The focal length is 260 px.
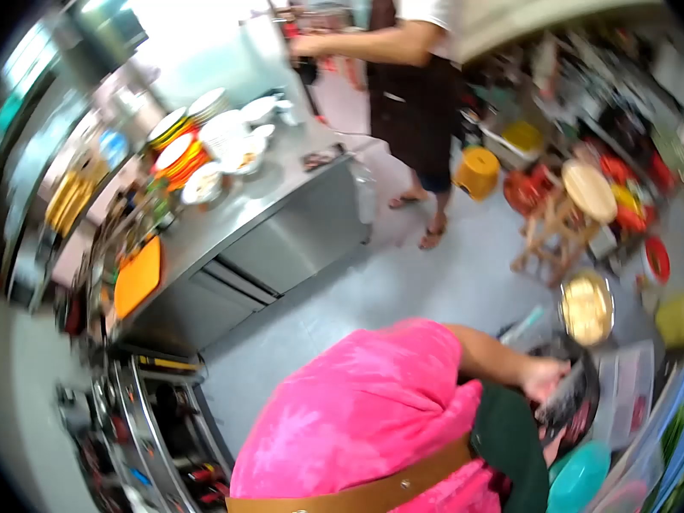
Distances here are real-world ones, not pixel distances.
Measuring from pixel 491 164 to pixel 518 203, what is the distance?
1.050ft

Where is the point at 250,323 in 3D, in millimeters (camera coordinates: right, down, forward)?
(-558, 400, 1492)

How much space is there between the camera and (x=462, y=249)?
141.0cm

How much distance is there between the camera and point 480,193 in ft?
4.55

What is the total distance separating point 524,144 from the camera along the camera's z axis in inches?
62.49

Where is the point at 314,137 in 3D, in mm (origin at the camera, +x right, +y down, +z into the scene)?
(-120, -510, 1041)

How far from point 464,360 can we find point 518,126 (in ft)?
6.75

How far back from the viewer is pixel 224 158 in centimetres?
93.9

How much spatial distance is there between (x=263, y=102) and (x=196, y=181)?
17.53 inches

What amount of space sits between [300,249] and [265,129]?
76.5 centimetres

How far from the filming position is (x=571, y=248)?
0.96 m

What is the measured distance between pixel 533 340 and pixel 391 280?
100.9cm

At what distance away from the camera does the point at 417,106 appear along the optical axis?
0.79 meters

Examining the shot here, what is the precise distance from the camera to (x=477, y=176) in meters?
1.29

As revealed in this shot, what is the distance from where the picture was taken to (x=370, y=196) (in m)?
1.12

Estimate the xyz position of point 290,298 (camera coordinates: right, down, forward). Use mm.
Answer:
(-305, 248, 1529)

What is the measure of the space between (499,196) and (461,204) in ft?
0.95

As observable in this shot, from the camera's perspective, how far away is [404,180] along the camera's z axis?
5.145 feet
